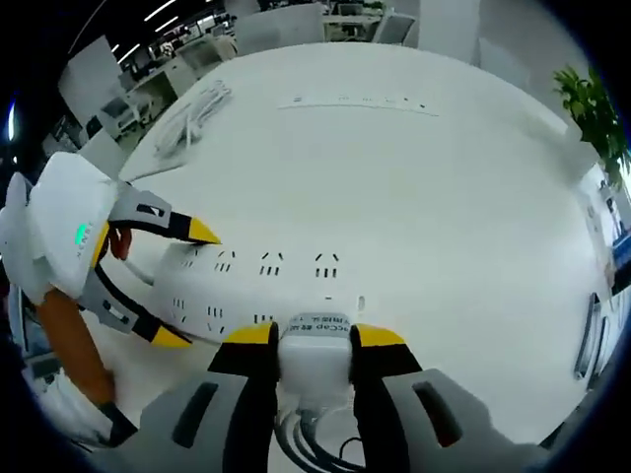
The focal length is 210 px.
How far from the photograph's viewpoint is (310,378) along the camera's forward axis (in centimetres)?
8.0

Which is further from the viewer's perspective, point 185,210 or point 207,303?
point 185,210

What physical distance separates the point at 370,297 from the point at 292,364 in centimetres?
10.5

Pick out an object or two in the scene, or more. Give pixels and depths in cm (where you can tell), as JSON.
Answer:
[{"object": "power strip", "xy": [261, 281], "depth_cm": 16.2}, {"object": "charger", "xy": [314, 347], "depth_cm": 8.1}, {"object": "plant", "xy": [592, 102]}, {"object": "coiled white cable", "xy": [192, 113]}]

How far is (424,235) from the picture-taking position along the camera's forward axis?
0.186m

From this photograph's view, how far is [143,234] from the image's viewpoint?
23.7 centimetres

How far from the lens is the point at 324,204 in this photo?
0.704ft

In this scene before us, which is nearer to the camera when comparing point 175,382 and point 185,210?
point 175,382

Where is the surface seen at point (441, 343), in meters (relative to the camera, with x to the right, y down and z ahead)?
(0.111, 0.094, 0.140)

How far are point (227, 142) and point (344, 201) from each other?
0.730 ft

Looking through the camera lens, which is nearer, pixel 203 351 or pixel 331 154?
pixel 203 351

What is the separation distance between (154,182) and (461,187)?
479 mm

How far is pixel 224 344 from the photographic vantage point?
0.077 metres

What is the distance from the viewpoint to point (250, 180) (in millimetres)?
243

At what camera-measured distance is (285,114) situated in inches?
11.91

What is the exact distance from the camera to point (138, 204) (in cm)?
12.4

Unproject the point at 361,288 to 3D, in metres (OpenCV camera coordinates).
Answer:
(0.040, 0.045, 0.173)

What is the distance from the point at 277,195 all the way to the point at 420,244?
6.29 inches
